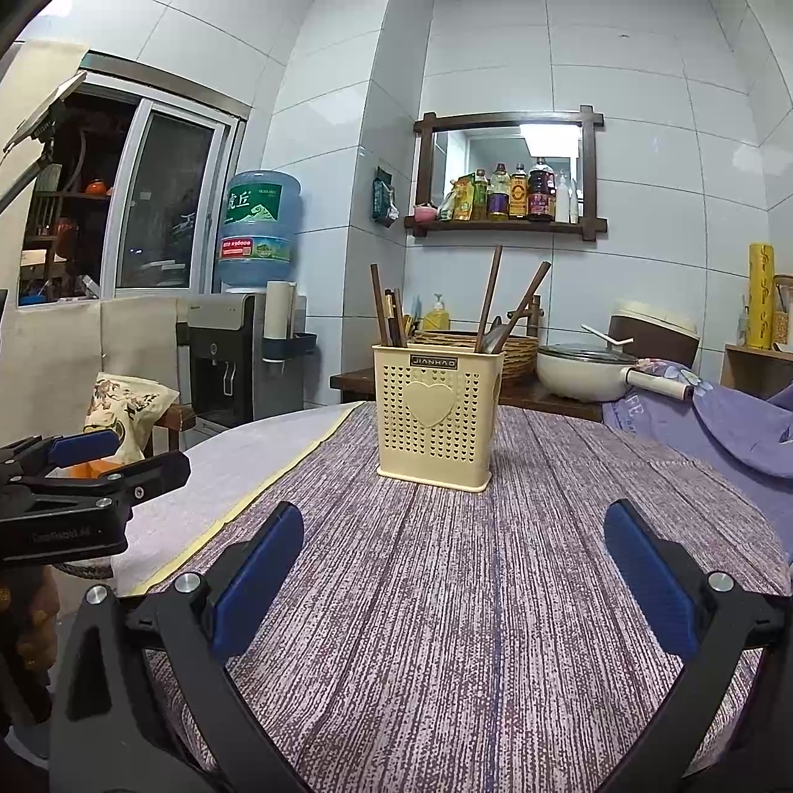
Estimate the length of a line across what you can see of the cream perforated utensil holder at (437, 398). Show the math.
Actual span ~ 13.5 cm
Edge pixels: (377, 409), (494, 422)
Span in the image = sqrt((494 - 377)**2 + (422 - 409)**2) = 118 px
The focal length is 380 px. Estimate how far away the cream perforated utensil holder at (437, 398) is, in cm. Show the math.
Depth = focal length * actual span / span in the image = 380 * 13.5 / 118 = 43.5 cm
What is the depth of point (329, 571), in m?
0.254
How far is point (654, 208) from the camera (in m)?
1.121
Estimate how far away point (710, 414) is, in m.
0.701
